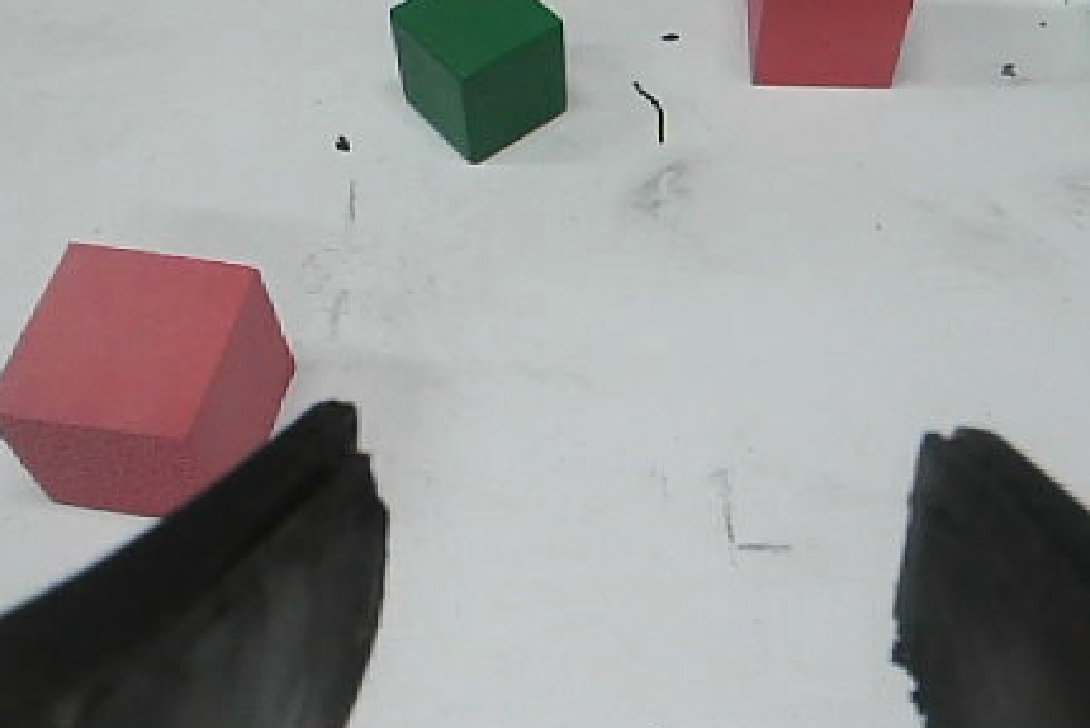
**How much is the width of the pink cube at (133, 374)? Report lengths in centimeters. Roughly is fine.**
8 centimeters

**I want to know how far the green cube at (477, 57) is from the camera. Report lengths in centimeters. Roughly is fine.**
45 centimeters

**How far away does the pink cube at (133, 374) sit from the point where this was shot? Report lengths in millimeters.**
354 millimeters

